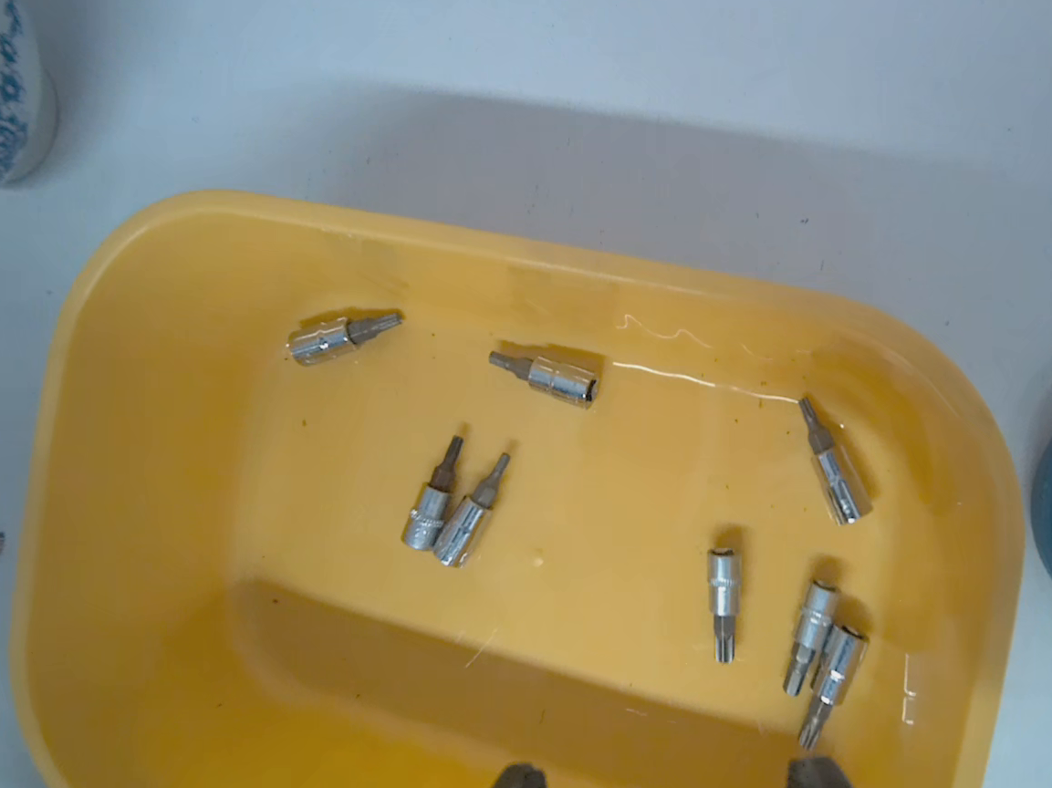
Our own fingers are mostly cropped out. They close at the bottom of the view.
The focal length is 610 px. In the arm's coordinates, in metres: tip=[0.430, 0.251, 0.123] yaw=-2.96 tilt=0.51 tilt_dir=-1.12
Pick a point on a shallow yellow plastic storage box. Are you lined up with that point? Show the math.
Shallow yellow plastic storage box: at (282, 692)
Where the gripper would land: (670, 603)
Error right in the image ≈ -0.136 m
Error up in the image ≈ -0.034 m
Image right, in the arm's axes = (cos(yaw), sin(yaw)) = (cos(-2.96), sin(-2.96)) = (-0.984, -0.181)
Image up, in the arm's axes = (-sin(yaw), cos(yaw)) = (0.181, -0.984)
Move = error right × image right + error up × image up = -0.136 × (-0.984, -0.181) + (-0.034) × (0.181, -0.984) = (0.128, 0.058) m
Target = tip + move = (0.430, 0.251) + (0.128, 0.058) = (0.558, 0.309) m
Length of the move = √(0.128² + 0.058²) = 0.141 m
Lined up (within 0.02 m)? 0.141 ≥ 0.02, so no
